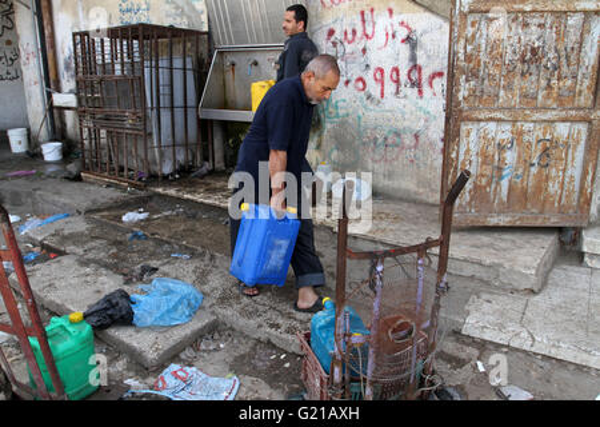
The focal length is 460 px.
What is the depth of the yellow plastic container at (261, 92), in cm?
527.0
